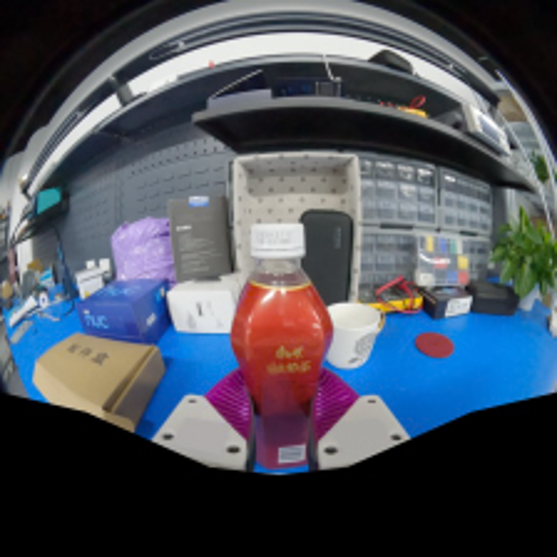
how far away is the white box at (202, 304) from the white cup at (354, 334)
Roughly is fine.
Around 0.29 m

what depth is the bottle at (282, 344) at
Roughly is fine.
Around 0.09 m

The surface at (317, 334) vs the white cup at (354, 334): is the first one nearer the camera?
Yes

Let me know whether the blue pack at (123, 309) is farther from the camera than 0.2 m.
Yes

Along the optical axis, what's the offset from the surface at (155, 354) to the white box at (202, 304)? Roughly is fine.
Around 0.14 m

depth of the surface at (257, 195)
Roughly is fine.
Around 0.46 m

